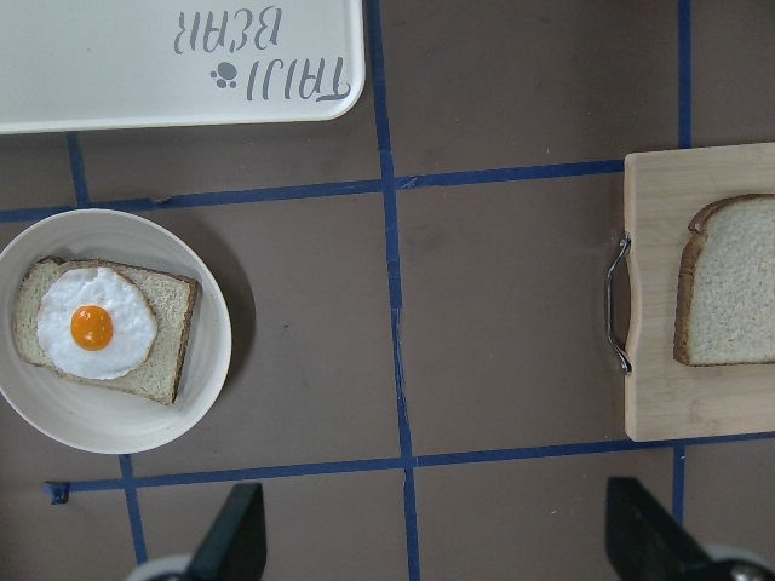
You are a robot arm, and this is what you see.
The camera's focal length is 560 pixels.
Judging by eye, the plate seen at x=90, y=418 is 47 cm from the camera.
The plate seen at x=90, y=418 lies to the gripper's left.
